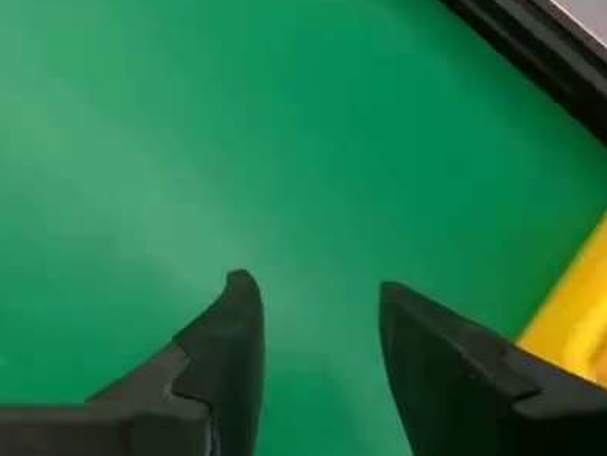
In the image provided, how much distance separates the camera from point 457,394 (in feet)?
0.24

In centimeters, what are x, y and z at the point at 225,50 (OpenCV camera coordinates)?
(-3.1, -7.0, 19.7)

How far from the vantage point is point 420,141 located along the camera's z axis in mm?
201

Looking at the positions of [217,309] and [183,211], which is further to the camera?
[183,211]

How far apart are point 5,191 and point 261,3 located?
123 millimetres

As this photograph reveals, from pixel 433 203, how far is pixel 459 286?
0.03m

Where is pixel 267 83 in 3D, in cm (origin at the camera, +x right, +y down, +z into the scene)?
(-1.4, -5.7, 19.6)

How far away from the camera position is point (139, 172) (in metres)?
0.18

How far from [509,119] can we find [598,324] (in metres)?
0.10

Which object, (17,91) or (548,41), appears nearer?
(17,91)

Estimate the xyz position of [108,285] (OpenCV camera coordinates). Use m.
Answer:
(-0.065, 0.019, 0.166)

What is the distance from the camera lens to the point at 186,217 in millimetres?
177

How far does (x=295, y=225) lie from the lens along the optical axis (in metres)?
0.18

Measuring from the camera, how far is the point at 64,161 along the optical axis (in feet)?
0.57

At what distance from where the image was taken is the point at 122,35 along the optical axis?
191mm

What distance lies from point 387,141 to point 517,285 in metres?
0.07

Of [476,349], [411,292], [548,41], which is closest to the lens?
[476,349]

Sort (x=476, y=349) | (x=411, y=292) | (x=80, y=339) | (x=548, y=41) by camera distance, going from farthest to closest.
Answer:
1. (x=548, y=41)
2. (x=80, y=339)
3. (x=411, y=292)
4. (x=476, y=349)

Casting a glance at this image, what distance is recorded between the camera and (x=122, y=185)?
176mm

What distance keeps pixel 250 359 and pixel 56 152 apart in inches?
5.21

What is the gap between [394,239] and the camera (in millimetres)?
188

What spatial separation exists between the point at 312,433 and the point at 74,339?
83 mm

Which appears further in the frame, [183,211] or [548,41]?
[548,41]
